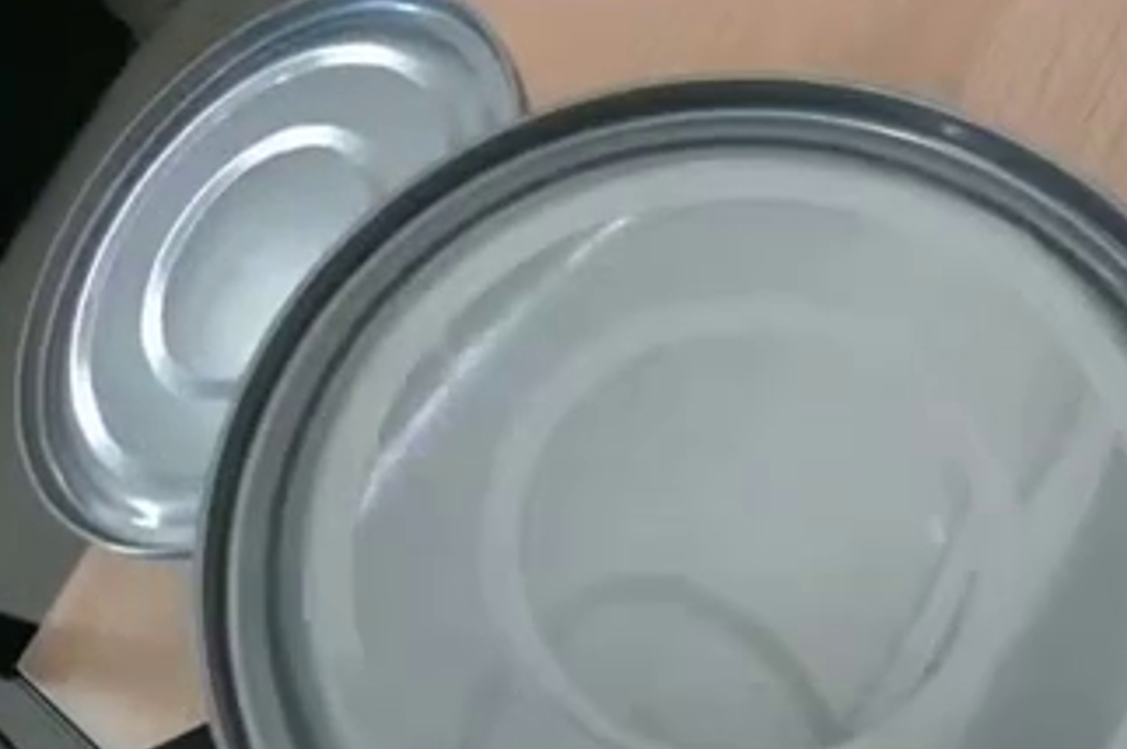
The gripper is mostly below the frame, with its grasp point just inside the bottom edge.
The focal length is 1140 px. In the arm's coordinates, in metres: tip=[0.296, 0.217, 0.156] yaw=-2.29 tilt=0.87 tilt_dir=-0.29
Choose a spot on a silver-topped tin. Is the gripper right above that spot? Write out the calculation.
Silver-topped tin: pixel (761, 565)
Spot straight below the gripper: (745, 737)
Offset right in the picture ~ 0.012 m
Offset up in the picture ~ 0.005 m
Picture right, in the arm's axes = (cos(yaw), sin(yaw)) = (cos(-2.29), sin(-2.29)) = (-0.659, -0.752)
Picture up, in the arm's axes = (-sin(yaw), cos(yaw)) = (0.752, -0.659)
Move = offset right * picture right + offset up * picture up = 0.012 * (-0.659, -0.752) + 0.005 * (0.752, -0.659) = (-0.004, -0.012) m
New position = tip + move = (0.296, 0.217) + (-0.004, -0.012) = (0.292, 0.205) m
Distance to move = sqrt((-0.004)**2 + (-0.012)**2) = 0.013 m
Lined up (within 0.02 m)? 0.013 < 0.02, so yes
